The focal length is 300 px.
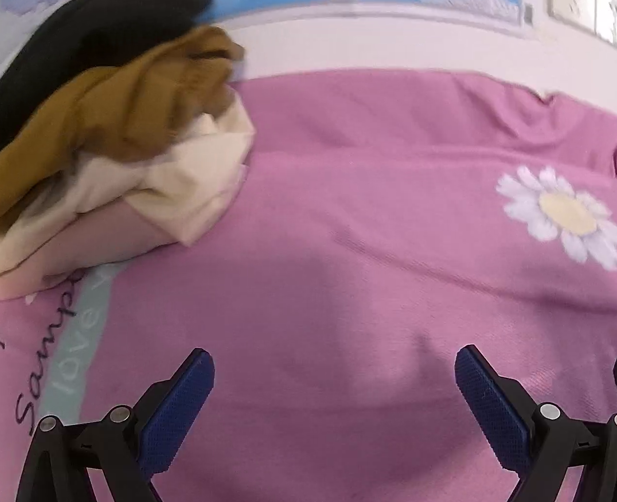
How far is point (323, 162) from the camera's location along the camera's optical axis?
0.271 metres

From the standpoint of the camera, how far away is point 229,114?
0.266 m

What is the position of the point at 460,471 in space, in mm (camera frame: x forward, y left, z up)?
(89, -62, -92)

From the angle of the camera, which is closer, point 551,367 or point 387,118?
point 551,367

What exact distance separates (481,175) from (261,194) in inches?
7.77

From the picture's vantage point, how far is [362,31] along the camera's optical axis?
280 mm

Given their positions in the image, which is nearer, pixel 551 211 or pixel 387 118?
pixel 551 211

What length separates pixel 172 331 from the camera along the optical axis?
0.520 feet

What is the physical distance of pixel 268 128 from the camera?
349 millimetres

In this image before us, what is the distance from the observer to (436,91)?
301 millimetres

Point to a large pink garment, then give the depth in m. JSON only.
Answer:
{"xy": [358, 253], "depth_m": 0.187}

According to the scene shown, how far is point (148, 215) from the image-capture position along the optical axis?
19.6 cm

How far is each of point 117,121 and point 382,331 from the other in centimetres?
19.4

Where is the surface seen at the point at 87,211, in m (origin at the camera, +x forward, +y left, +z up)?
(0.187, 0.172, 0.032)

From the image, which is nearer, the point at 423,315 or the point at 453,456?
the point at 453,456

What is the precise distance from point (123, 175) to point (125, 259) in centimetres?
6.9

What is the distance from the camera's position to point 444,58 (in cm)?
28.2

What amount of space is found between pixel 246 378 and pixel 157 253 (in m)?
0.130
